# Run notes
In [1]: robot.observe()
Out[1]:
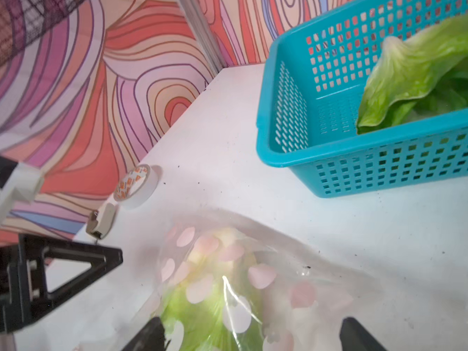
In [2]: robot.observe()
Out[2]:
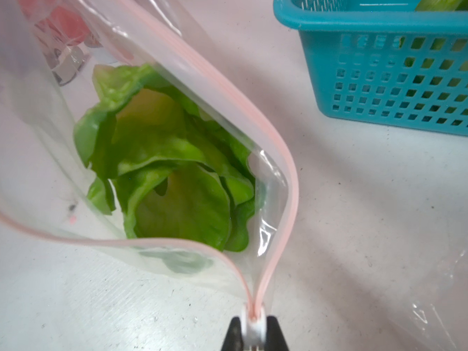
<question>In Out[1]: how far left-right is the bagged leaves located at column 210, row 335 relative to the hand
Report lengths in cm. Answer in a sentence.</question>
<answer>To line the gripper up with the bagged leaves located at column 210, row 335, it needs to move 3.1 centimeters to the left.</answer>
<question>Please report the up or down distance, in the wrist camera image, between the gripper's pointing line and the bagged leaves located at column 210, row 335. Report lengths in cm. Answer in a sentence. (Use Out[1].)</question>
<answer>In the eye-in-hand camera, the up/down gap between the gripper's aim and the bagged leaves located at column 210, row 335 is 7.4 centimeters down.</answer>
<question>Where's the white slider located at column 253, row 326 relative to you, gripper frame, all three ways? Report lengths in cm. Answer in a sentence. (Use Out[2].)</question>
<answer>Getting the fingertips onto the white slider located at column 253, row 326 requires moving 0.0 centimeters to the left, 0.9 centimeters up and 0.5 centimeters back.</answer>
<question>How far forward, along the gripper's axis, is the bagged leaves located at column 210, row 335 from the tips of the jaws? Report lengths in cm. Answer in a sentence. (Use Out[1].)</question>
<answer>The gripper's remaining advance to be level with the bagged leaves located at column 210, row 335 is 4.9 centimeters.</answer>
